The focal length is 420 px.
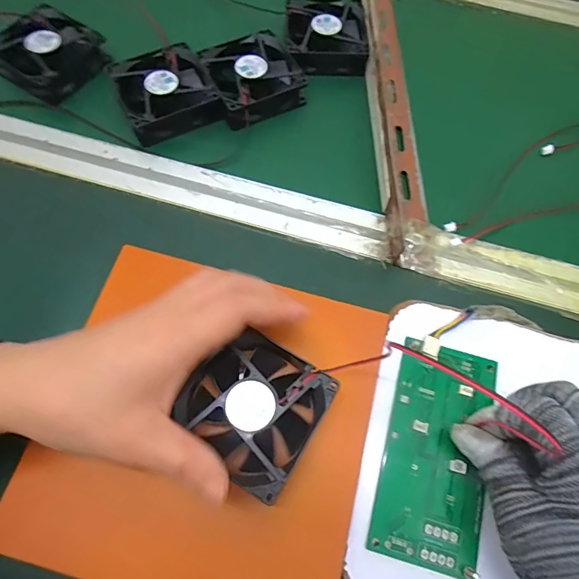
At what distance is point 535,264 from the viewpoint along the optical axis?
1.131ft

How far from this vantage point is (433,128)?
546mm

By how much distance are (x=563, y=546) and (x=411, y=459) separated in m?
0.088

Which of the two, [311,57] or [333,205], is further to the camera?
[311,57]

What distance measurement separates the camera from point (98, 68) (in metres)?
0.406

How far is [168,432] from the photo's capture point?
7.99 inches

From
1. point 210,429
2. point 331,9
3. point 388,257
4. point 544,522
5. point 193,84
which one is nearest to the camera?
point 544,522

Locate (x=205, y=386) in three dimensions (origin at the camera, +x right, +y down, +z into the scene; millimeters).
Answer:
(-55, 63, 275)

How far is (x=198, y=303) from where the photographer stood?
0.742ft

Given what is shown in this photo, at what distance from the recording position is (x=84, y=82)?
1.309 ft

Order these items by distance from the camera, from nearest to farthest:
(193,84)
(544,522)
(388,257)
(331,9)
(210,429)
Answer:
(544,522) → (210,429) → (388,257) → (193,84) → (331,9)

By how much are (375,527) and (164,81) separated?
0.388 meters

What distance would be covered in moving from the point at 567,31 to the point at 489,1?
92 millimetres

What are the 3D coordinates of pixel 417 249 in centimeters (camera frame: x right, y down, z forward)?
(10.3, -3.2, 33.9)

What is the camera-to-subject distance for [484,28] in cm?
48.2

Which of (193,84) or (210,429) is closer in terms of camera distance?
(210,429)

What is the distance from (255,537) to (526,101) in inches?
21.75

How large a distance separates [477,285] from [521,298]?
0.116 feet

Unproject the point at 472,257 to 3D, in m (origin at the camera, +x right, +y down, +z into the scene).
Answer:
(0.150, -0.026, 0.346)

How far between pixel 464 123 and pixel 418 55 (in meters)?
0.104

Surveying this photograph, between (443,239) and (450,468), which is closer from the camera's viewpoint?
(450,468)

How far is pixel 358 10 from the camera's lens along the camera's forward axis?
0.431m

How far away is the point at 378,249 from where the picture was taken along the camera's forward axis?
345 mm
